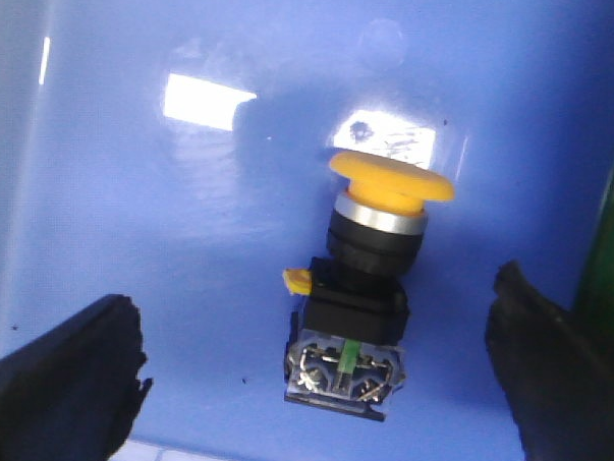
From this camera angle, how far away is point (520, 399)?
0.093 metres

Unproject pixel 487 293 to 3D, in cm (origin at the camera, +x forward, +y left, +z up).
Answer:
(17.9, -6.4, -2.2)

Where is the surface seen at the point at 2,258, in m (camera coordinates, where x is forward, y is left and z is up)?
(0.173, 0.103, -0.010)

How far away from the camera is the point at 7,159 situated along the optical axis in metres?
0.164

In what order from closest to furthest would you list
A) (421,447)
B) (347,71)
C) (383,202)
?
(383,202) → (347,71) → (421,447)

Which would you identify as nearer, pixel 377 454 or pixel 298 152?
pixel 298 152

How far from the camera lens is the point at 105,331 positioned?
3.45 inches

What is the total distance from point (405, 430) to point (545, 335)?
12.0 cm

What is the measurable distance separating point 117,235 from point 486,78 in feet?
0.446

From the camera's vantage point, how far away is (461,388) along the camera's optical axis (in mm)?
187

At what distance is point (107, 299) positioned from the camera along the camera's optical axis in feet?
0.307

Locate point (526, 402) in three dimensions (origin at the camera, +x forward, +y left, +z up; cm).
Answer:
(9.1, -3.9, -3.1)

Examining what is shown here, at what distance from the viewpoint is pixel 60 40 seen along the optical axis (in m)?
0.162

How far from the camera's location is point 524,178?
0.170m

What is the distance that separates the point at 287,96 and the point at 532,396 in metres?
0.116

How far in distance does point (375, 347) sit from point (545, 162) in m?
0.086

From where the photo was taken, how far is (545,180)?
0.170 meters

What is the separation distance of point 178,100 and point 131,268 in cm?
6.0

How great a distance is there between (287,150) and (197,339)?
2.97 inches

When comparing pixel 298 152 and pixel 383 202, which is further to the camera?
pixel 298 152

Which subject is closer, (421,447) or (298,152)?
(298,152)

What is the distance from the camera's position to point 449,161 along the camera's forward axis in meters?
0.170

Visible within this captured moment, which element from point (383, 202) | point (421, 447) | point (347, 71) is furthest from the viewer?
point (421, 447)
